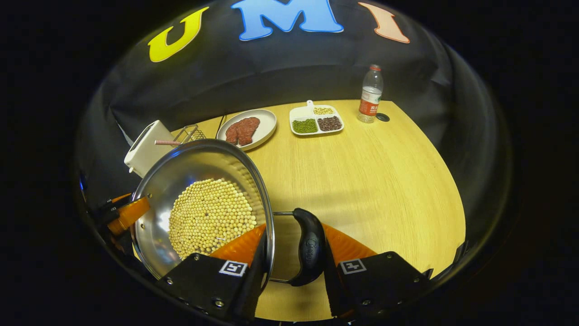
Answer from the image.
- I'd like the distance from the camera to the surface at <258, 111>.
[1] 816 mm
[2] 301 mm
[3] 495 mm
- [3] 495 mm
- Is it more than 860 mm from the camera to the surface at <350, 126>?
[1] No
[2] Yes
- [1] No
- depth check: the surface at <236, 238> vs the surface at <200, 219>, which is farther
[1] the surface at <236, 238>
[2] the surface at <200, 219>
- [2] the surface at <200, 219>
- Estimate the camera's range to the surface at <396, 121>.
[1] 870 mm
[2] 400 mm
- [2] 400 mm
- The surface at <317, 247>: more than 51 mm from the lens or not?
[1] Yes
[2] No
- [1] Yes
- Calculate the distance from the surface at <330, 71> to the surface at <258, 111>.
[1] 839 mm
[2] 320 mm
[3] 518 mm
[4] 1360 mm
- [2] 320 mm
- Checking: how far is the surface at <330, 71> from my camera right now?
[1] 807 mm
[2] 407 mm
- [2] 407 mm
